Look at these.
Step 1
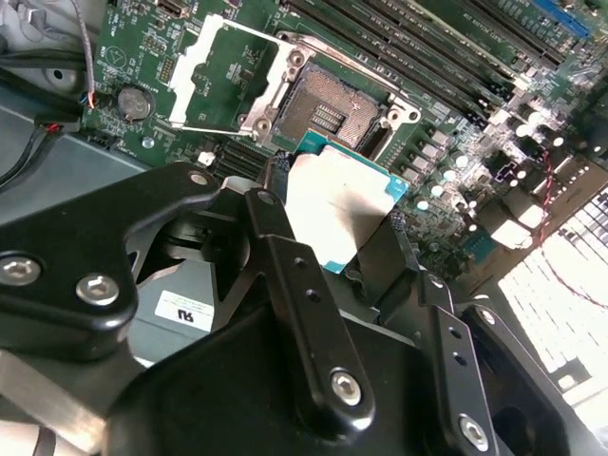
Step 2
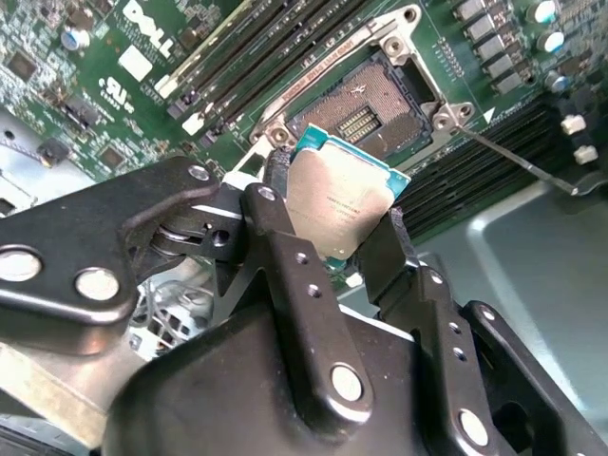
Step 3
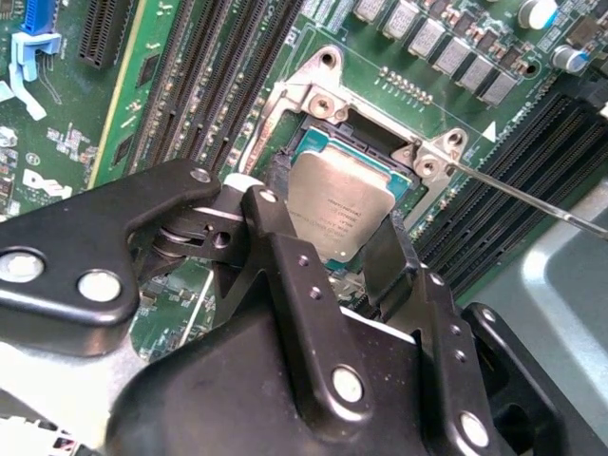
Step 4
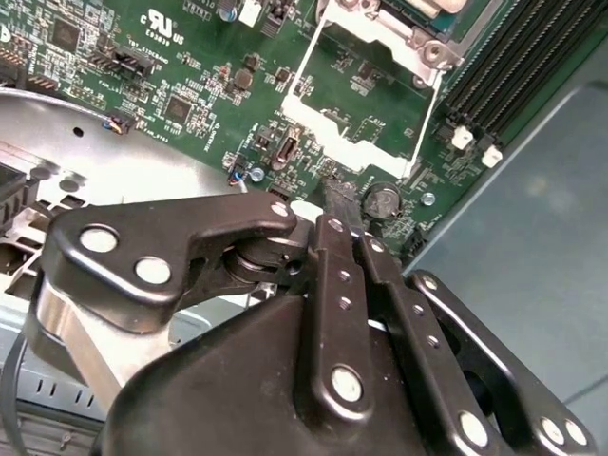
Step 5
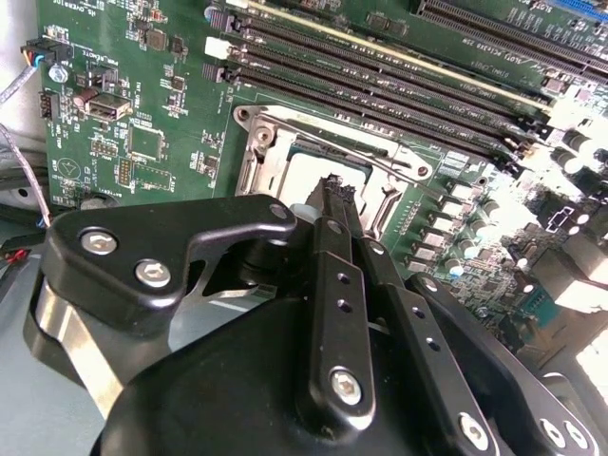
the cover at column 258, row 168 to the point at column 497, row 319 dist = 19 cm
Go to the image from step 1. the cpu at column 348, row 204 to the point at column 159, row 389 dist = 11 cm
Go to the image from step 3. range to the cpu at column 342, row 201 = 15 cm
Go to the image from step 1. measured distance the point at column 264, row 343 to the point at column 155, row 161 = 23 cm
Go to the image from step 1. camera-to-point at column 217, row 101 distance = 24 cm
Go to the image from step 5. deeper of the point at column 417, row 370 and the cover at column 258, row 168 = The cover at column 258, row 168
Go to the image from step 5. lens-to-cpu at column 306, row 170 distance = 19 cm
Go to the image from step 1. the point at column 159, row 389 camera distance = 6 cm
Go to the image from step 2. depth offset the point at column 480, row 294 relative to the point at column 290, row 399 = 13 cm
